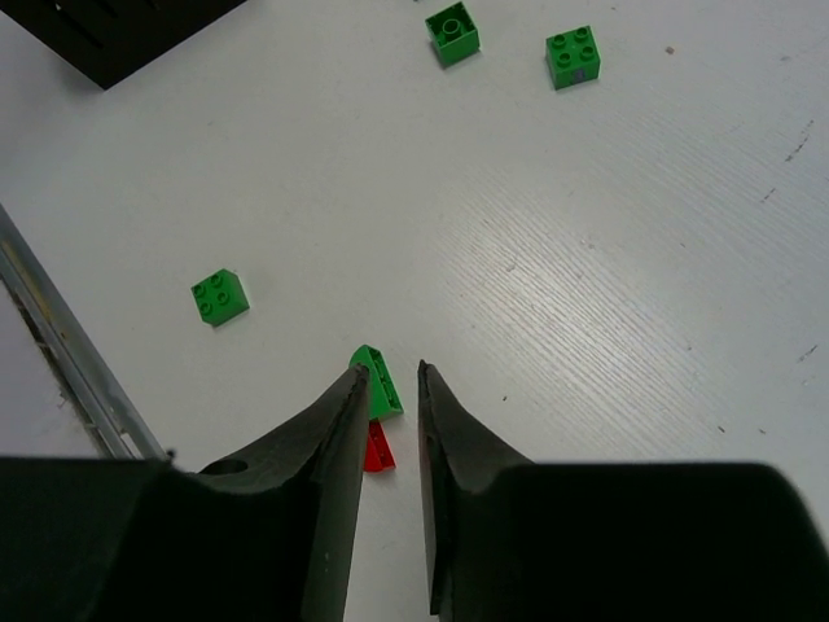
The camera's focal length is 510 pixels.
Is the green wedge brick at pixel (385,382) located left of the jaws in this frame?
a) No
b) Yes
b
Robot gripper question: is the red brick at pixel (377,446) within 10 centimeters of the fingertips in a straight line?
a) Yes
b) No
b
